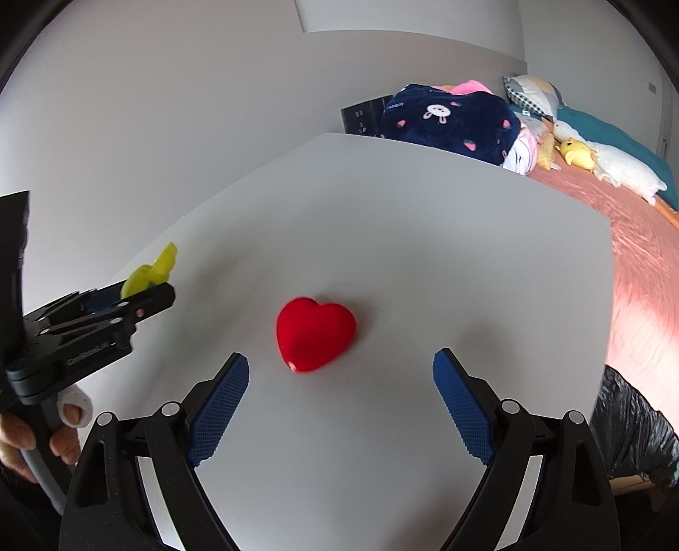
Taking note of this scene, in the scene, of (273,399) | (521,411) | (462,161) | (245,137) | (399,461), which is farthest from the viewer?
(245,137)

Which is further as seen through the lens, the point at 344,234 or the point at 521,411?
the point at 344,234

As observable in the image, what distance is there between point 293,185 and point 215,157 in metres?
0.146

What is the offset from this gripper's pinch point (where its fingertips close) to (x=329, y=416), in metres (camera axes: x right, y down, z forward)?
(-0.007, 0.035, 0.000)

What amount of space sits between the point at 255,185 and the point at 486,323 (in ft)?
1.086

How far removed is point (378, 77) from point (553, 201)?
0.471 metres

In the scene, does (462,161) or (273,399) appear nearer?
(273,399)

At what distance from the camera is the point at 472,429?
69 mm

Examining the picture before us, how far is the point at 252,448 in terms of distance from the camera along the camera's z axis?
12.2cm

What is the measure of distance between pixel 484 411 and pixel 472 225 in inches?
7.01

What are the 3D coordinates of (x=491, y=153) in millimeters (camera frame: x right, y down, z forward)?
(265, -234, 359)

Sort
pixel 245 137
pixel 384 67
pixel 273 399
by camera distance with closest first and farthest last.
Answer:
pixel 273 399
pixel 245 137
pixel 384 67

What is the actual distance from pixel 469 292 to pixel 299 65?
17.54 inches

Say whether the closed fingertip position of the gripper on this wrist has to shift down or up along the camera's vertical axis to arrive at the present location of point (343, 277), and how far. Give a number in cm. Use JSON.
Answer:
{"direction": "up", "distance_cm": 4.3}

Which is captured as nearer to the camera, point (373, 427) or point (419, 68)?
point (373, 427)

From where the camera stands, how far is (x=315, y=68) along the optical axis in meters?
0.346

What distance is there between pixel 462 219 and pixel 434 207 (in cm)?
3.1

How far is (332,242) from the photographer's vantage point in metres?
0.221

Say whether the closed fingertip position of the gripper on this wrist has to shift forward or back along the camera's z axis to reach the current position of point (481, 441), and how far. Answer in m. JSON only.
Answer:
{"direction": "back", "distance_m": 0.067}

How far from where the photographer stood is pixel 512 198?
0.714ft

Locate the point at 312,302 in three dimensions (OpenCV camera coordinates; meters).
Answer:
(-0.017, 0.010, 0.157)

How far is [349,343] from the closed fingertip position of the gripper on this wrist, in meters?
0.027

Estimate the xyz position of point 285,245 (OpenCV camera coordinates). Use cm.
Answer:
(-5.0, -3.6, 23.1)

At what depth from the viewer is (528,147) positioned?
54.4 cm

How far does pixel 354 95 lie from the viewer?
1.421ft

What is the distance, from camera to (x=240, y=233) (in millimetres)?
261

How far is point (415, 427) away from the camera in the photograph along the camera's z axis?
117mm
